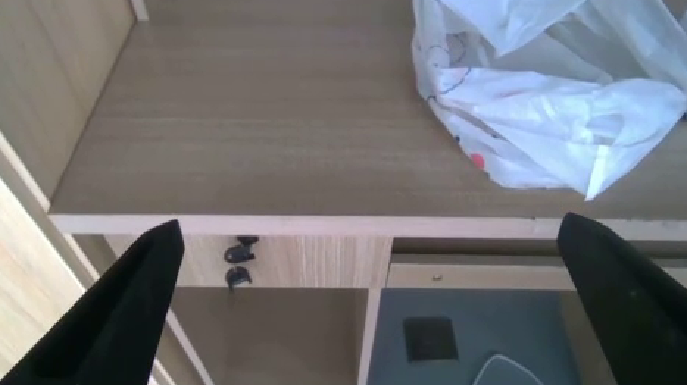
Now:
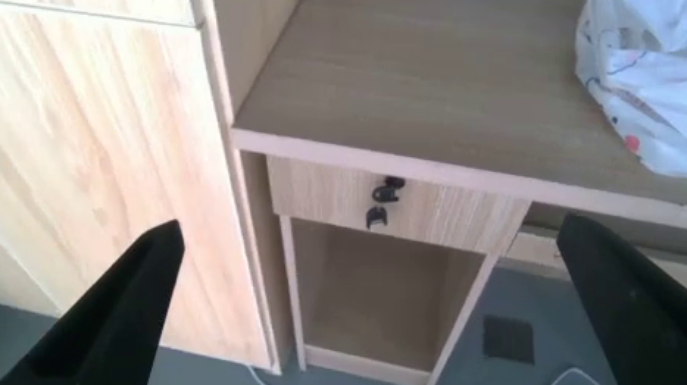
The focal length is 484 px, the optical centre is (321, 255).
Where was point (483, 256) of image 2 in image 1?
[365, 290]
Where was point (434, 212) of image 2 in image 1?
[300, 260]
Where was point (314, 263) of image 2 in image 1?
[209, 312]
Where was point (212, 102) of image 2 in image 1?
[10, 191]
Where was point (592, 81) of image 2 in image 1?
[431, 98]
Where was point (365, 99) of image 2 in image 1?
[199, 152]
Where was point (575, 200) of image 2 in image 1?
[432, 230]
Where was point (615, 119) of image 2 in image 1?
[458, 138]
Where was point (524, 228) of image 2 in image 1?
[395, 259]
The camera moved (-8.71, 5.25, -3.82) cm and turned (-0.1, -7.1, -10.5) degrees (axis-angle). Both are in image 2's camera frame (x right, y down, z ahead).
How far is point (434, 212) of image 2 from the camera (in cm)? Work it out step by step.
Match in image 1: (300, 260)
Lens distortion: small
With the camera's turn undone = (300, 260) rotated by (0.1, 7.1, 10.5) degrees = (359, 261)
Parallax in x = 359 - 434 = -75 px
Pixels from centre = 359 - 321 = 38 px
Depth = (focal length * move right - pixels from centre * move ahead) / parallax = (484 * (-8.71) - 38 * (-3.82)) / (-75) = (-4215.64 - (-145.16)) / (-75) = -4070.48 / (-75) = 54.3 cm
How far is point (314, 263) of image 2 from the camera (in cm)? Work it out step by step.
Match in image 1: (209, 312)
Lens distortion: small
With the camera's turn undone = (209, 312) rotated by (0.1, 7.1, 10.5) degrees = (262, 294)
Parallax in x = 262 - 314 = -52 px
Pixels from centre = 262 - 321 = -59 px
Depth = (focal length * move right - pixels from centre * move ahead) / parallax = (484 * (-8.71) - (-59) * (-3.82)) / (-52) = (-4215.64 - 225.38) / (-52) = -4441.02 / (-52) = 85.4 cm
